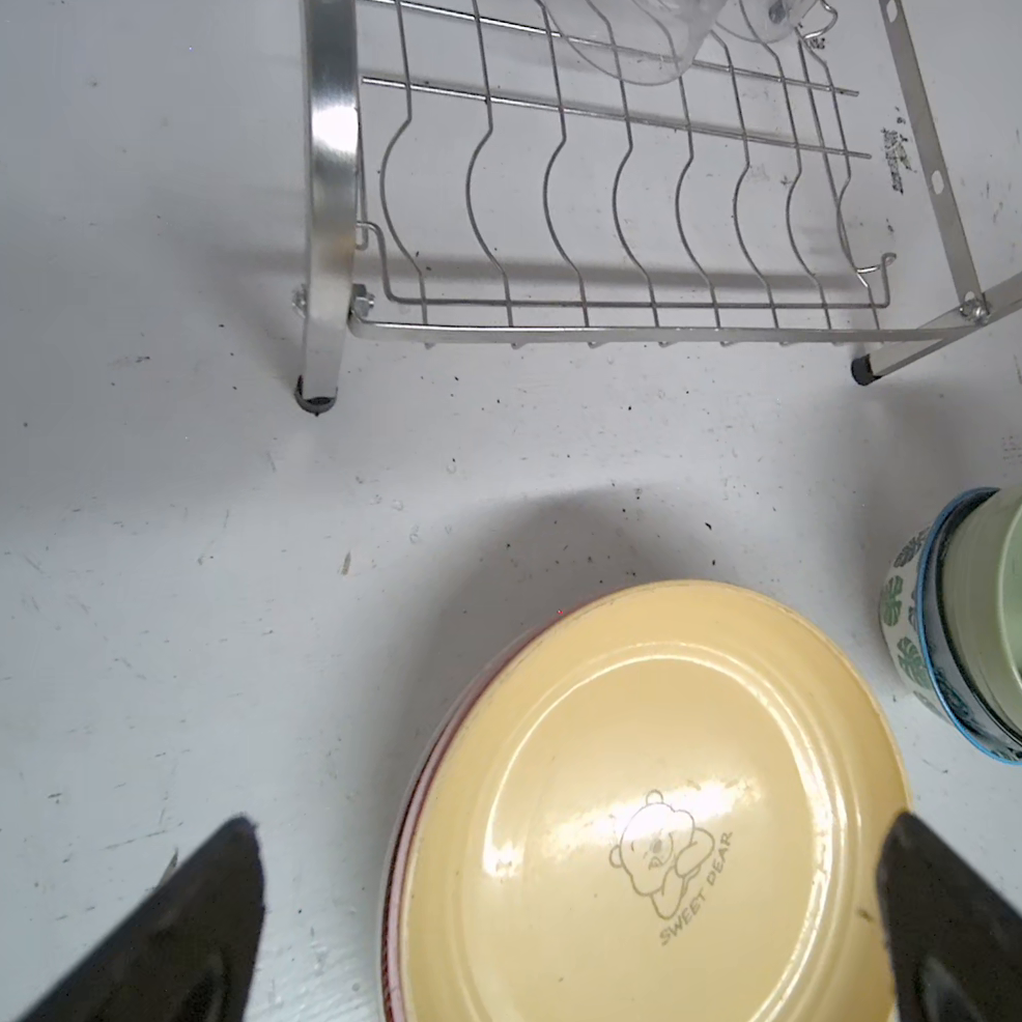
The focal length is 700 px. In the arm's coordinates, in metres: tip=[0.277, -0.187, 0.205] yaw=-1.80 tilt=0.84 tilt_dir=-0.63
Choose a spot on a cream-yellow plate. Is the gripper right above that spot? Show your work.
Cream-yellow plate: at (651, 842)
Spot straight below the gripper: (352, 735)
Offset right in the picture ≈ 0.109 m
Offset up in the picture ≈ -0.037 m
Picture right, in the arm's axes = (cos(yaw), sin(yaw)) = (cos(-1.80), sin(-1.80)) = (-0.227, -0.974)
Picture up, in the arm's axes = (-sin(yaw), cos(yaw)) = (0.974, -0.227)
Move = offset right × picture right + offset up × picture up = 0.109 × (-0.227, -0.974) + (-0.037) × (0.974, -0.227) = (-0.061, -0.098) m
Goal = tip + move = (0.277, -0.187) + (-0.061, -0.098) = (0.216, -0.285) m
Distance to move = √((-0.061)² + (-0.098)²) = 0.115 m
Lined up (within 0.02 m)? 0.115 ≥ 0.02, so no
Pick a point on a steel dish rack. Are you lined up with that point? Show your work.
Steel dish rack: at (329, 110)
Spot straight below the gripper: (352, 735)
Offset right in the picture ≈ -0.037 m
Offset up in the picture ≈ 0.139 m
Picture right, in the arm's axes = (cos(yaw), sin(yaw)) = (cos(-1.80), sin(-1.80)) = (-0.227, -0.974)
Picture up, in the arm's axes = (-sin(yaw), cos(yaw)) = (0.974, -0.227)
Move = offset right × picture right + offset up × picture up = -0.037 × (-0.227, -0.974) + 0.139 × (0.974, -0.227) = (0.144, 0.004) m
Goal = tip + move = (0.277, -0.187) + (0.144, 0.004) = (0.421, -0.183) m
Distance to move = √(0.144² + 0.004²) = 0.144 m
Lined up (within 0.02 m)? 0.144 ≥ 0.02, so no
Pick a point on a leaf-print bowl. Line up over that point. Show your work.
Leaf-print bowl: at (903, 605)
Spot straight below the gripper: (352, 735)
Offset right in the picture ≈ 0.244 m
Offset up in the picture ≈ 0.049 m
Picture right, in the arm's axes = (cos(yaw), sin(yaw)) = (cos(-1.80), sin(-1.80)) = (-0.227, -0.974)
Picture up, in the arm's axes = (-sin(yaw), cos(yaw)) = (0.974, -0.227)
Move = offset right × picture right + offset up × picture up = 0.244 × (-0.227, -0.974) + 0.049 × (0.974, -0.227) = (-0.008, -0.249) m
Goal = tip + move = (0.277, -0.187) + (-0.008, -0.249) = (0.269, -0.436) m
Distance to move = √((-0.008)² + (-0.249)²) = 0.249 m
Lined up before moving (within 0.02 m)? 0.249 ≥ 0.02, so no
